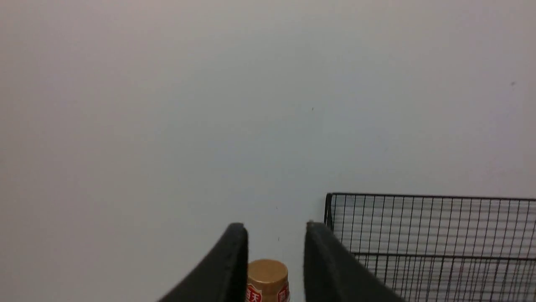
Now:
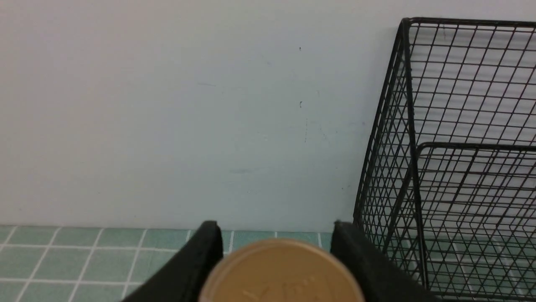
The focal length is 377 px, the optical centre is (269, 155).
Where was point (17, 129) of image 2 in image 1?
[96, 260]
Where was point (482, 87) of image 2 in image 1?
[376, 226]
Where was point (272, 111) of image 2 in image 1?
[258, 243]
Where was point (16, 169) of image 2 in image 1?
[86, 290]
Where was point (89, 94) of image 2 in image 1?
[149, 236]
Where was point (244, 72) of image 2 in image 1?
[241, 220]
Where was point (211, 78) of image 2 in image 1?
[222, 224]
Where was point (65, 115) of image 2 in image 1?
[131, 250]
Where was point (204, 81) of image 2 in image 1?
[218, 226]
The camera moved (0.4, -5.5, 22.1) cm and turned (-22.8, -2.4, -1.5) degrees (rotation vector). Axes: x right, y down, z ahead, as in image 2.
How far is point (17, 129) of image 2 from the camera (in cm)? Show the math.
In image 1: (96, 260)
Lens distortion: small
Corrected for the turn = (96, 260) rotated by (22.8, 2.4, 1.5) degrees = (119, 102)
Parallax in x = 119 - 17 = 102 px
Pixels from centre = 119 - 269 = -150 px
Depth = (focal length · move right - pixels from centre · move ahead) / parallax = (377 · 0.4 - (-150) · 22.1) / 102 = (150.8 - (-3315)) / 102 = 3465.8 / 102 = 34.0 cm
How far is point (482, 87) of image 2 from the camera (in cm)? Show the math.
In image 1: (376, 226)
Lens distortion: small
Corrected for the turn = (376, 226) rotated by (22.8, 2.4, 1.5) degrees = (394, 77)
Parallax in x = 394 - 482 = -88 px
Pixels from centre = 394 - 269 = 125 px
Depth = (focal length · move right - pixels from centre · move ahead) / parallax = (377 · 0.4 - 125 · 22.1) / (-88) = (150.8 - 2762.5) / (-88) = -2611.7 / (-88) = 29.7 cm
